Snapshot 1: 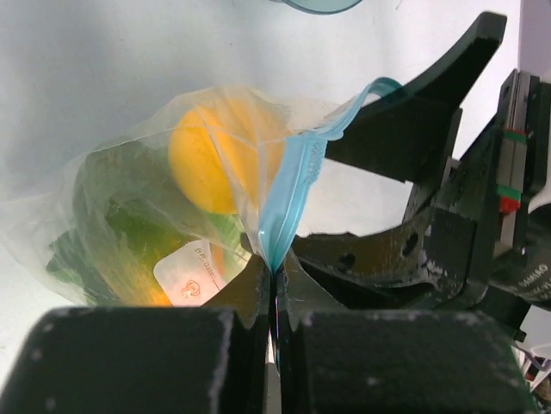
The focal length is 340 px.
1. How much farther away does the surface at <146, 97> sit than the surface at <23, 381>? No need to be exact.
0.25 m
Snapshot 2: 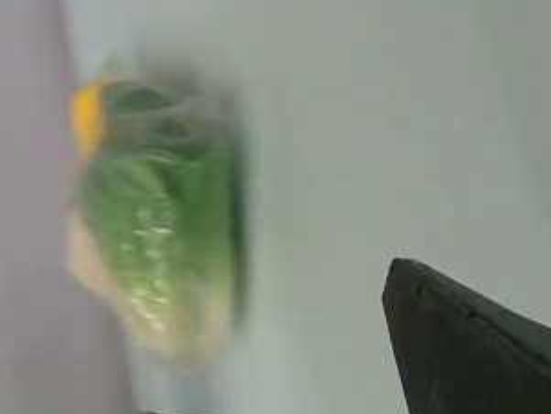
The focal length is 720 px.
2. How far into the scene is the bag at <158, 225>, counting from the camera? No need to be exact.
0.52 m
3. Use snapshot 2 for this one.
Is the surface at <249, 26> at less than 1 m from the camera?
Yes
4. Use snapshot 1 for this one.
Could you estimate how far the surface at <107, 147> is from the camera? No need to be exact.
0.27 m
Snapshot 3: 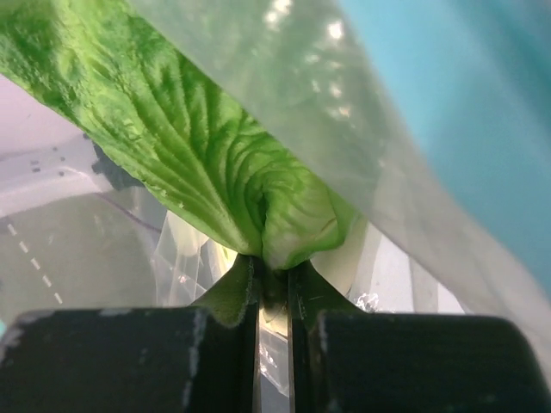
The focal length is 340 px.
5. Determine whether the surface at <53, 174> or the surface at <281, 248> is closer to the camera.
The surface at <281, 248>
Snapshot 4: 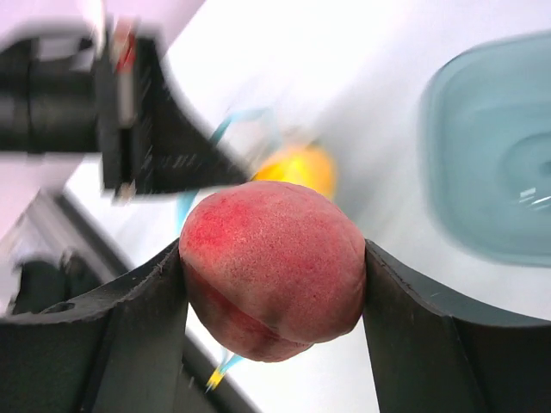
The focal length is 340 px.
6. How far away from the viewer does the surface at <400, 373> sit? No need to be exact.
0.09 m
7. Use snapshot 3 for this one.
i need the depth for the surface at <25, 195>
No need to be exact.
0.39 m
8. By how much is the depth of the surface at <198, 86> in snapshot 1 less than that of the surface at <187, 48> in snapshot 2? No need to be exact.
0.33 m
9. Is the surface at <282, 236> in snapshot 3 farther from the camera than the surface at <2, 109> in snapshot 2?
No
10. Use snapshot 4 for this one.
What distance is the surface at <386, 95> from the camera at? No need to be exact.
0.50 m
